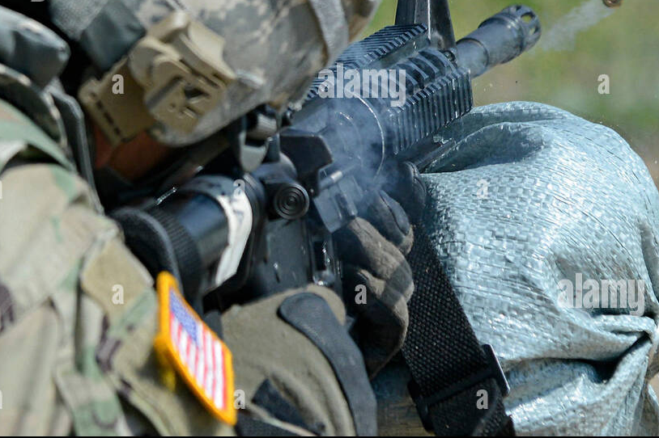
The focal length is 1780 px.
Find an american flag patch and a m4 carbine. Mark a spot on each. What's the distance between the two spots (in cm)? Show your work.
American flag patch: at (194, 351), depth ≈ 86.8 cm
M4 carbine: at (336, 148), depth ≈ 113.2 cm
Offset in the image plane ≈ 11.5 cm
Depth offset = 113.2 - 86.8 = 26.4 cm
Distance = sqrt(offset in the image plane^2 + depth offset^2) = sqrt(11.5^2 + 26.4^2) = 28.8 cm
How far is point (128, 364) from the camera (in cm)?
83.2
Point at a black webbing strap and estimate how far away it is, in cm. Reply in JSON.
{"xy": [450, 358], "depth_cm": 115.0}
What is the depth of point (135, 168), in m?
1.00
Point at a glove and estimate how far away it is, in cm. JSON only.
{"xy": [380, 272], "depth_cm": 114.7}
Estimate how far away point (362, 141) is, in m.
1.17
